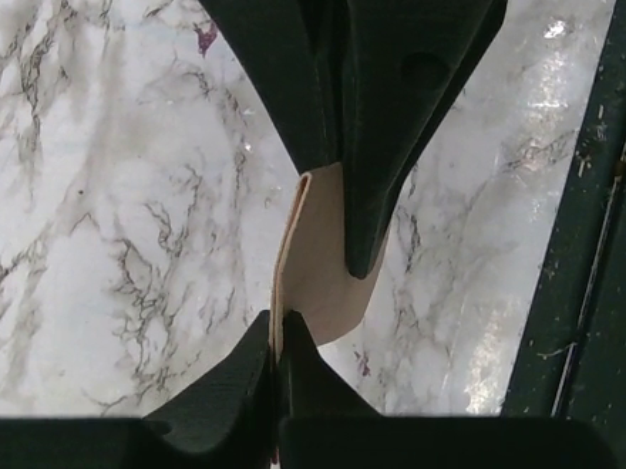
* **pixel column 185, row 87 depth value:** 31.6cm
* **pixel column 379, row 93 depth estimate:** 9.6cm
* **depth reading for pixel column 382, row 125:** 10.3cm
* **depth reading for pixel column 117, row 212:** 31.8cm
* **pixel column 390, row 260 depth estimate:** 30.0cm
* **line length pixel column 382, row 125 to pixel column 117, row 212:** 24.8cm
